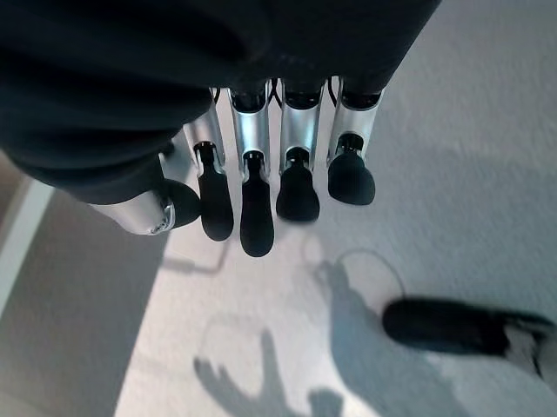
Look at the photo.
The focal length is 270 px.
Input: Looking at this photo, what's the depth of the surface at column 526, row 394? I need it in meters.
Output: 0.352 meters
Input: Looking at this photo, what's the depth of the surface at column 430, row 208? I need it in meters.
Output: 0.447 meters
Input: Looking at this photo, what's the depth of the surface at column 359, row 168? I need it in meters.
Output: 0.113 meters
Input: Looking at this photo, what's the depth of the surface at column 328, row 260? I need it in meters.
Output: 0.456 meters
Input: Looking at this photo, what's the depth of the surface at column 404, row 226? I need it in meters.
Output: 0.447 meters
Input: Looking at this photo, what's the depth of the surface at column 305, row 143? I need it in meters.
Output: 0.129 meters
